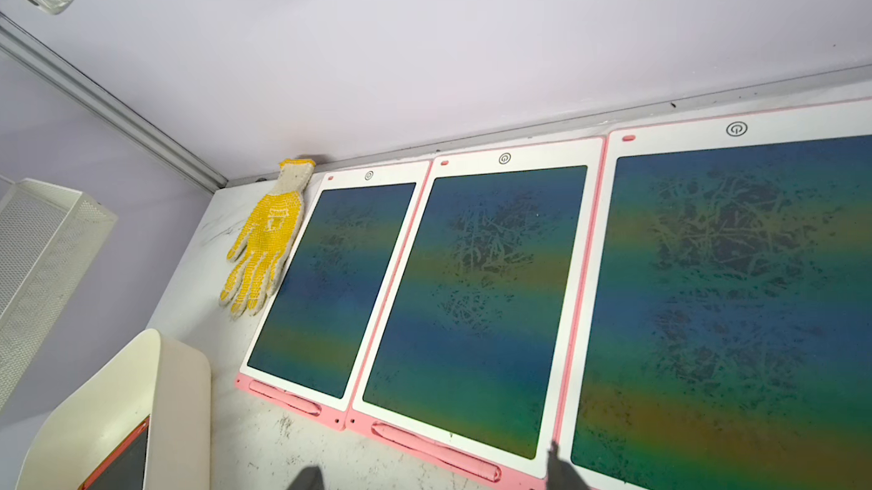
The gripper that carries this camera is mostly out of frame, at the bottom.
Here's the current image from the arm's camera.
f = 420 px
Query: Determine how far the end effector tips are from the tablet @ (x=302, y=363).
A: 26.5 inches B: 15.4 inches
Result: B
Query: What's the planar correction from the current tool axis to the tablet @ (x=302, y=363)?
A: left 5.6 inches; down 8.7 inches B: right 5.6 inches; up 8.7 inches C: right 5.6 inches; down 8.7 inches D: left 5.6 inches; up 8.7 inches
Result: A
